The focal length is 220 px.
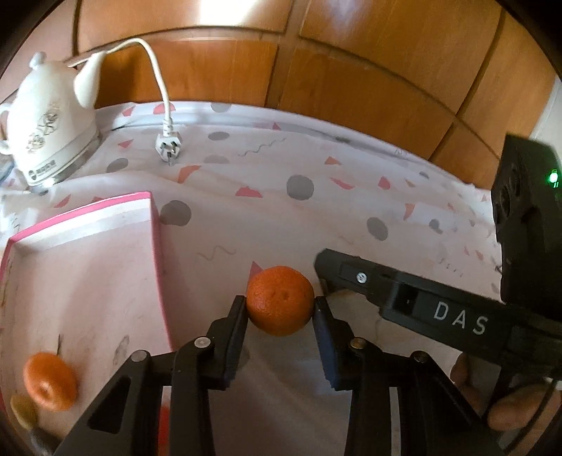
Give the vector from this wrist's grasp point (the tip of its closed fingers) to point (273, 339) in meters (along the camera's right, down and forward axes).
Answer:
(-0.004, 0.029, 0.004)

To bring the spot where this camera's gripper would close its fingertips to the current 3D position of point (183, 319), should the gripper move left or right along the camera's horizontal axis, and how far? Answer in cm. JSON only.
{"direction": "left", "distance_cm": 6.2}

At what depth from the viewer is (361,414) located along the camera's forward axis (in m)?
0.043

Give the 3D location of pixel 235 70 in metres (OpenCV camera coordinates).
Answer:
(-0.066, -0.265, 0.244)

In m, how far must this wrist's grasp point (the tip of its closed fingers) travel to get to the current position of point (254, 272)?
0.037

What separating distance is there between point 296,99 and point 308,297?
0.323 meters

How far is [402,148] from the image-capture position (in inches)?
14.38

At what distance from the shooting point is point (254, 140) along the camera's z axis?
0.886 feet

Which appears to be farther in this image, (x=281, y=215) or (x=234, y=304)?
(x=281, y=215)

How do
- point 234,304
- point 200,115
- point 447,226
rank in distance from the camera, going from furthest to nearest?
point 447,226
point 200,115
point 234,304

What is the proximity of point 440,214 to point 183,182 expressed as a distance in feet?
1.235

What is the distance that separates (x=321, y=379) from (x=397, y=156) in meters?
0.409

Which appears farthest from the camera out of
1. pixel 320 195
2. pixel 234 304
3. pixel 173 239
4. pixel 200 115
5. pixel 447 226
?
pixel 447 226

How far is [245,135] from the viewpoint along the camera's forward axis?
272 mm

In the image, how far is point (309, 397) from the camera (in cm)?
11.5

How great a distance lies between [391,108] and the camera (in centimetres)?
29.8

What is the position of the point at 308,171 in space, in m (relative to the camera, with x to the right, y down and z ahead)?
(0.035, -0.085, 0.241)

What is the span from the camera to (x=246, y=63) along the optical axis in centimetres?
23.7

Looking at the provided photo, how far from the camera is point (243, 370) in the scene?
4.60 inches

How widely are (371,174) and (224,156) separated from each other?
21.6 centimetres

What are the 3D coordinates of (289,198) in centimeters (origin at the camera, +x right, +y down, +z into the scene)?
(1.1, -4.6, 21.6)

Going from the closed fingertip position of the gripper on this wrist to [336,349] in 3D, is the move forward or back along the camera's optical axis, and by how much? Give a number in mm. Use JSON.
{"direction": "back", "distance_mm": 55}

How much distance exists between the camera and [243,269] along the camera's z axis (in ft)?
0.523

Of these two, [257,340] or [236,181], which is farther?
[236,181]

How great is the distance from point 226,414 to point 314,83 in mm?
410

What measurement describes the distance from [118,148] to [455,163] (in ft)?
2.284
